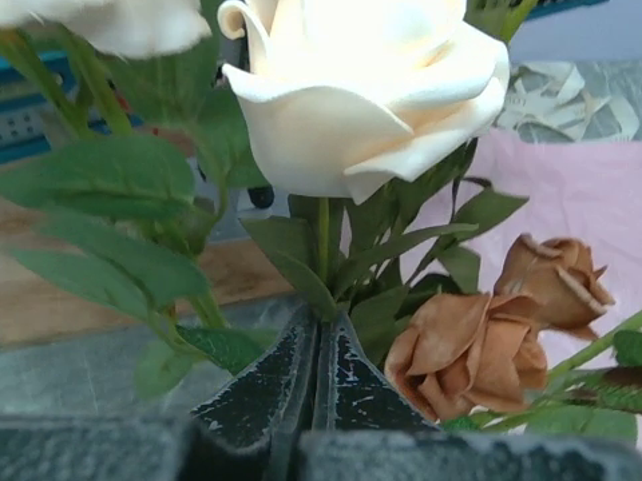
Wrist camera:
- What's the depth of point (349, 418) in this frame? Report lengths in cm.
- Around 7.8 centimeters.
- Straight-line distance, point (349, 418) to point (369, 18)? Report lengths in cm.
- Around 5.9 centimeters.
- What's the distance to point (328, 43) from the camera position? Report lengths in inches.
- Around 3.4 inches.
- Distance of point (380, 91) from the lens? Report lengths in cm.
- Around 8.5 centimeters.
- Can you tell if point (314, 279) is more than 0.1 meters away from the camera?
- Yes.
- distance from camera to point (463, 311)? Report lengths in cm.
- Around 16.4 centimeters.
